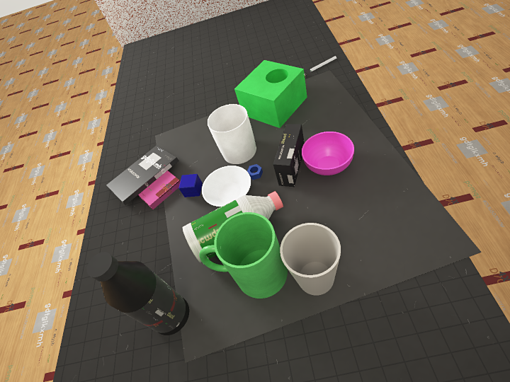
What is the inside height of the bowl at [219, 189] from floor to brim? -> 2.2 cm
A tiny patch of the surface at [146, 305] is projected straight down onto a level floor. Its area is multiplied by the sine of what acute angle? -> 0 deg
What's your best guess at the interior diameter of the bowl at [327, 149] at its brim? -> 8.6 cm
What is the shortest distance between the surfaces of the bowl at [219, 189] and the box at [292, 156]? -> 4.7 cm
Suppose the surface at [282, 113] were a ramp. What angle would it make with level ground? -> 90 deg
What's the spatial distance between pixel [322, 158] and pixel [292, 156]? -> 8.8 cm
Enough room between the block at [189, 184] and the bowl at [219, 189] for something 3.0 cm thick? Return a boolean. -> False
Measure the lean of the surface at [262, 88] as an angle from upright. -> 90 deg
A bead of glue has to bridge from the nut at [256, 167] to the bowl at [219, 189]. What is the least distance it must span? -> 1.4 cm
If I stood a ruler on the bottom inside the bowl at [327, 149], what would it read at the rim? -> 3.9 cm
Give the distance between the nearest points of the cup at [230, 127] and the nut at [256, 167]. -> 2.6 cm
